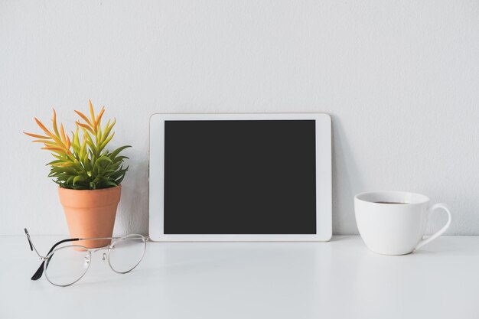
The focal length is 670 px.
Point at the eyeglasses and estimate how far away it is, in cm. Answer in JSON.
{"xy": [81, 257], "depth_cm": 83.1}
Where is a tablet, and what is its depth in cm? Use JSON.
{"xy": [239, 177], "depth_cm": 89.4}
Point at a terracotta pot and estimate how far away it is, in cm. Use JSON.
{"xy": [90, 213], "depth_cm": 83.7}
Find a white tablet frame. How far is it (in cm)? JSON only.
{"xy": [320, 177], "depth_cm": 88.9}
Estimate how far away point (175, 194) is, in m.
0.89
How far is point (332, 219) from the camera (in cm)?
91.3
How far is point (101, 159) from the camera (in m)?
0.84
